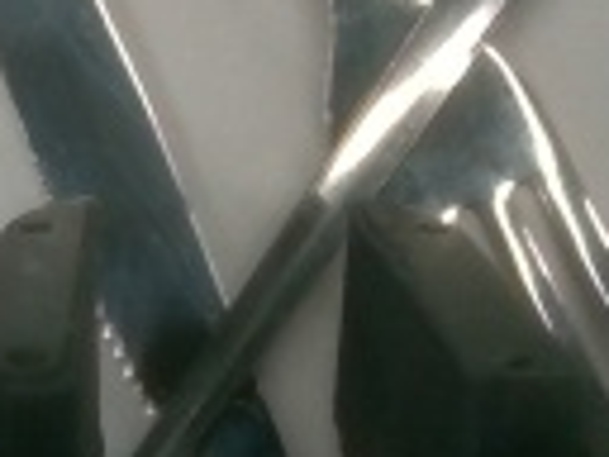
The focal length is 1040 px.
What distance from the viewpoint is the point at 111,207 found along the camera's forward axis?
122 mm

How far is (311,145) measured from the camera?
12.3 centimetres

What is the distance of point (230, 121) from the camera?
0.124 meters

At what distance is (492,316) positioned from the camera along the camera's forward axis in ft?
0.265

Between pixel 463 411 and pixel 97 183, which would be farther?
pixel 97 183

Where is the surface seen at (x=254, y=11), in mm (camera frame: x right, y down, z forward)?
(-6, -26, 125)

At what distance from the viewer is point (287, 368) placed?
0.120 meters

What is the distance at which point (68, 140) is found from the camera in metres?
0.123

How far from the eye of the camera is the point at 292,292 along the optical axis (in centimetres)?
11.9

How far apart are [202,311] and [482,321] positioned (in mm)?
46

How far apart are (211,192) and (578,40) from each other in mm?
45

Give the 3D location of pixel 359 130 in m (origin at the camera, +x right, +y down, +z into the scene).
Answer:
(0.006, -0.011, 0.122)

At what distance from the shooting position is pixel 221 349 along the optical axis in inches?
4.61

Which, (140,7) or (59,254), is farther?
(140,7)

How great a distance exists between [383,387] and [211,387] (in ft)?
0.107

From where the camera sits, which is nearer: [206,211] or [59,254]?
[59,254]

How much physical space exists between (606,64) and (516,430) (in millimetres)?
61

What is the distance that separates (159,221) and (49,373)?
51 millimetres

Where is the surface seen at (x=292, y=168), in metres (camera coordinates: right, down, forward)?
(-0.002, -0.007, 0.123)

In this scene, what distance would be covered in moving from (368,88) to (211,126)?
0.062 feet

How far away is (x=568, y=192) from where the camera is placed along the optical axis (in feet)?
0.394
